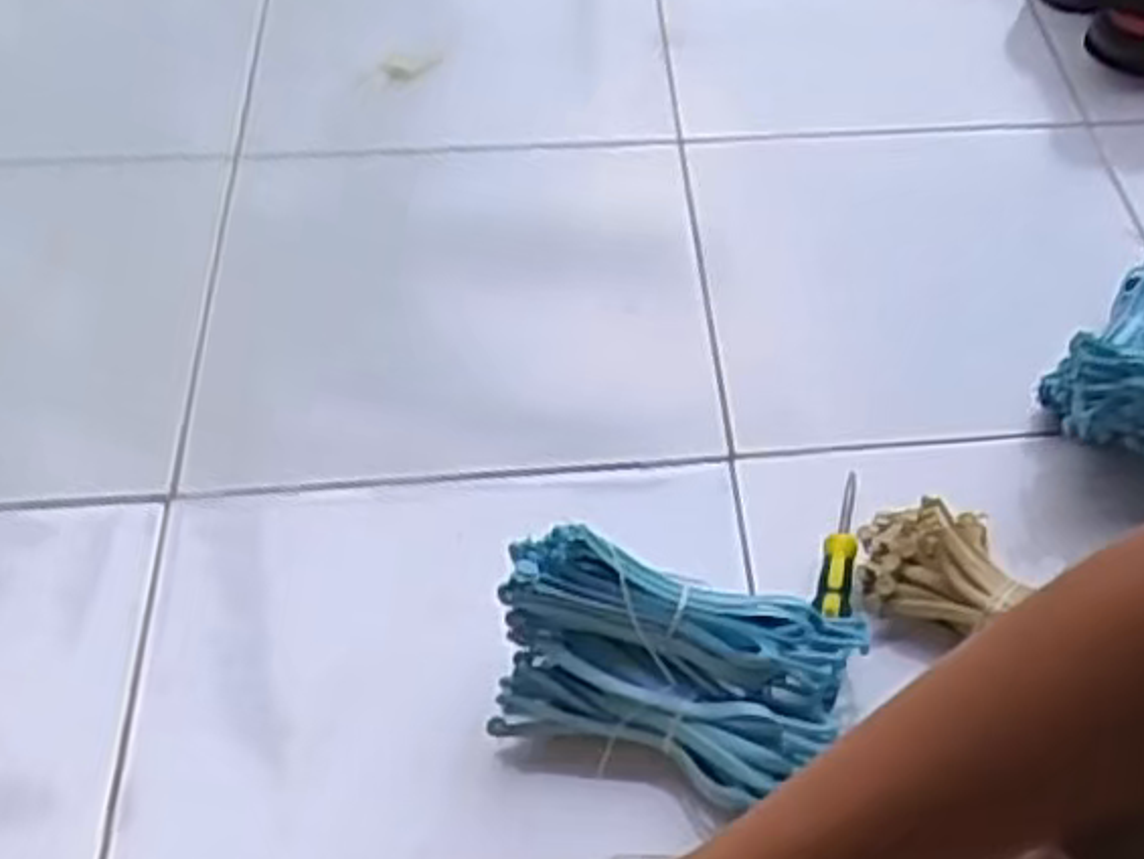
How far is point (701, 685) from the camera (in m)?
0.749
